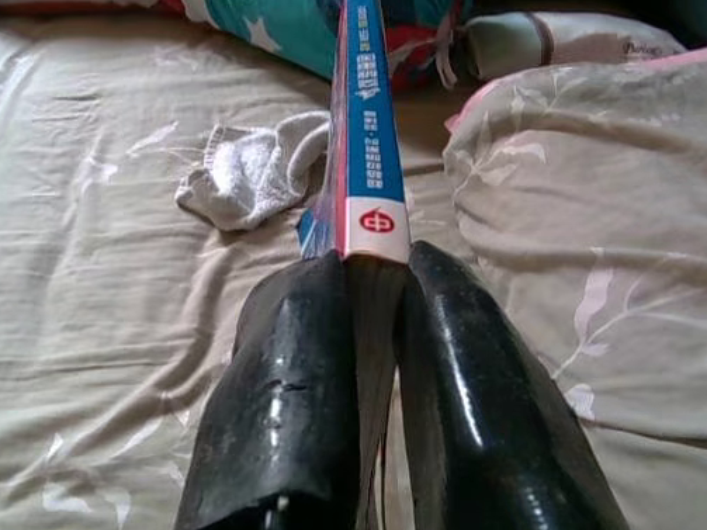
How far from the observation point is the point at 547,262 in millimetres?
408

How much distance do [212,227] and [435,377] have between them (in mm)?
530

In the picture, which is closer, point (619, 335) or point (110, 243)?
point (619, 335)

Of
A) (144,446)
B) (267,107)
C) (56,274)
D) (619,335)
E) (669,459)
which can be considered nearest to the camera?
(669,459)

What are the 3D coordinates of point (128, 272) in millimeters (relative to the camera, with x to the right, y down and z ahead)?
(-214, 7, 530)

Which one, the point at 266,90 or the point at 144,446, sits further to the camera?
the point at 266,90

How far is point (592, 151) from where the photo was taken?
44.4 cm

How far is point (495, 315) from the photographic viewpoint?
0.073 meters

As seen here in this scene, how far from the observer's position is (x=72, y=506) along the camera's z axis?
1.237 ft

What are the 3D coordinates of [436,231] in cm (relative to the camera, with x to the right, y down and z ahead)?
(7.9, -3.3, 54.5)

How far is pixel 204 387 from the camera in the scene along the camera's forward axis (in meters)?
0.444

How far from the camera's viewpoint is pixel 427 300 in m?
0.076

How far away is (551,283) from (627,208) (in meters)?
0.074

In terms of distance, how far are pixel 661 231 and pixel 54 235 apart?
545 mm

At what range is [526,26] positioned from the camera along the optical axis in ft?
2.328

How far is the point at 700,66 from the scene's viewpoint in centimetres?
50.1

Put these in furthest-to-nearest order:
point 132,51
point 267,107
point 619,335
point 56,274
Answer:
point 132,51 → point 267,107 → point 56,274 → point 619,335

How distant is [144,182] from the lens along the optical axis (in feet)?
2.038

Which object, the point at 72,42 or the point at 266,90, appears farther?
the point at 72,42

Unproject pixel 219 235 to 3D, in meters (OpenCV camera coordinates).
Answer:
(-0.135, -0.030, 0.564)

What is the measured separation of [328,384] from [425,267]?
0.027 metres

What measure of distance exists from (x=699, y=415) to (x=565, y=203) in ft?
0.593

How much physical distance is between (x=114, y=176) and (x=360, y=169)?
594mm
